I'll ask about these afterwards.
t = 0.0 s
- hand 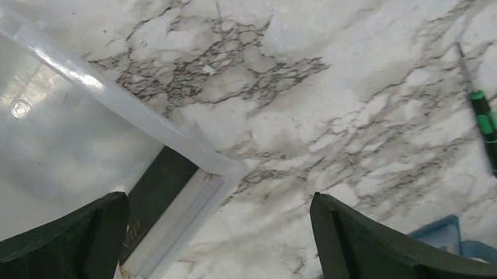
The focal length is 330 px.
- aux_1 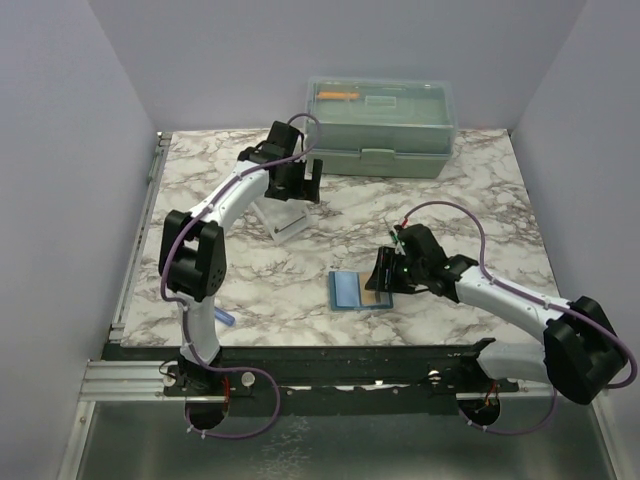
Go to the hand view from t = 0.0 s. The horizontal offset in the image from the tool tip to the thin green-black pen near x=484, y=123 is 0.231 metres right.
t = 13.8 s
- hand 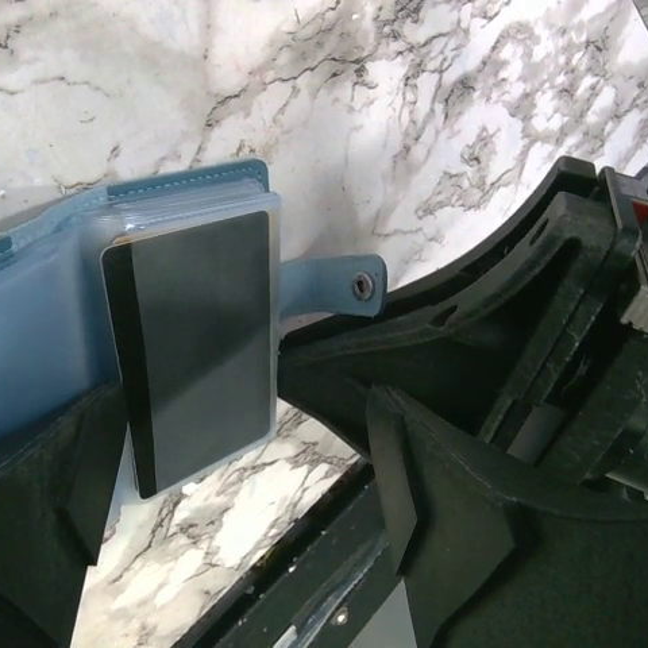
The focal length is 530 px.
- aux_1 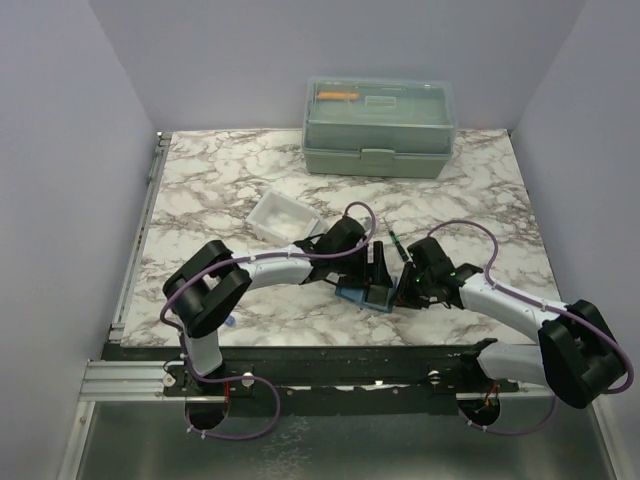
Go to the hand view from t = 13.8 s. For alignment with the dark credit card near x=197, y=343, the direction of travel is left.
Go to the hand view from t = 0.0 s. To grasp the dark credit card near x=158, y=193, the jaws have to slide left.
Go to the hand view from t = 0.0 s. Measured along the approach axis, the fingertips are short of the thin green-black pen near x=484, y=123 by 0.128 metres.
